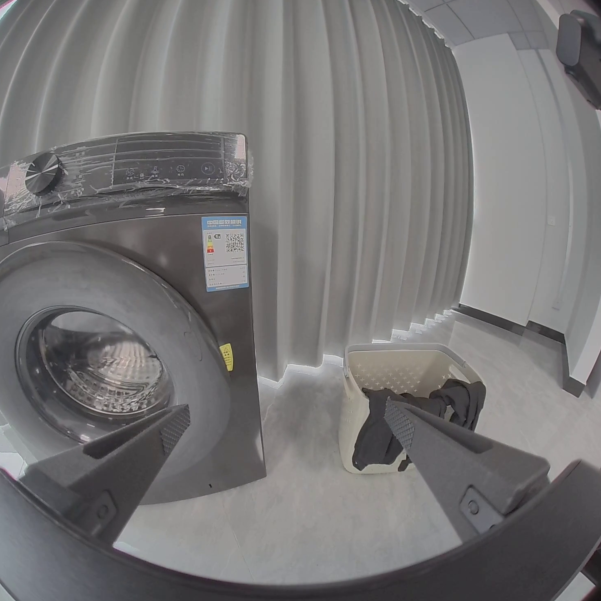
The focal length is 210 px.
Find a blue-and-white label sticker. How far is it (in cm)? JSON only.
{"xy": [227, 252], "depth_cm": 30.3}
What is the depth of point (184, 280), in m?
0.289
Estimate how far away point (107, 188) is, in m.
0.203
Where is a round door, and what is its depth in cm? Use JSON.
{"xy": [95, 371], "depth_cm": 34.6}
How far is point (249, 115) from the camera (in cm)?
63.0
